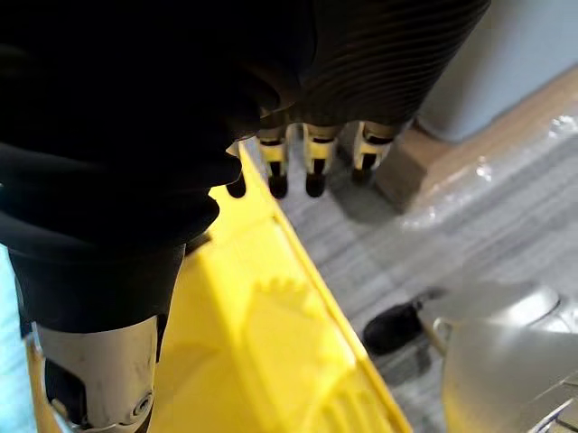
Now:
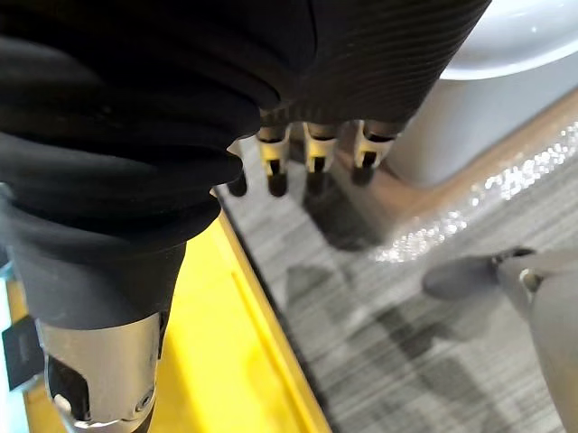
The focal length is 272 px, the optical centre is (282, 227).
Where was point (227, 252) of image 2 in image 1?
[265, 198]
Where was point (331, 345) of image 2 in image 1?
[353, 311]
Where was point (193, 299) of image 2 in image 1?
[230, 242]
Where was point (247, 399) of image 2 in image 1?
[288, 335]
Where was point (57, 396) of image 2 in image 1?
on the gripper
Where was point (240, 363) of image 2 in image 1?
[281, 300]
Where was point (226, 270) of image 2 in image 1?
[265, 214]
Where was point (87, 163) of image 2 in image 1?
on the gripper
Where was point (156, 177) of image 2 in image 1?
on the gripper
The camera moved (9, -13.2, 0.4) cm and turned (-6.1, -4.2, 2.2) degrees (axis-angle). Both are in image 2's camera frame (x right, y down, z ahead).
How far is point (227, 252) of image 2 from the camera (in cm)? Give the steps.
In image 1: (265, 198)
Lens distortion: small
With the camera's turn undone = (265, 198) rotated by (6.1, 4.2, -2.2) degrees = (283, 169)
Parallax in y = 169 - 252 = -83 px
Pixels from centre = 169 - 227 = -58 px
Depth = (focal length * move down - pixels from centre * move ahead) / parallax = (272 * (-13.2) - (-58) * 0.4) / (-83) = (-3590.4 - (-23.2)) / (-83) = -3567.2 / (-83) = 43.0 cm
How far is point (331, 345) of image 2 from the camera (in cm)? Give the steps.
In image 1: (353, 311)
Lens distortion: small
With the camera's turn undone = (353, 311) rotated by (6.1, 4.2, -2.2) degrees = (375, 279)
Parallax in y = 279 - 345 = -66 px
Pixels from centre = 279 - 227 = 52 px
Depth = (focal length * move down - pixels from centre * move ahead) / parallax = (272 * (-13.2) - 52 * 0.4) / (-66) = (-3590.4 - 20.8) / (-66) = -3611.2 / (-66) = 54.7 cm
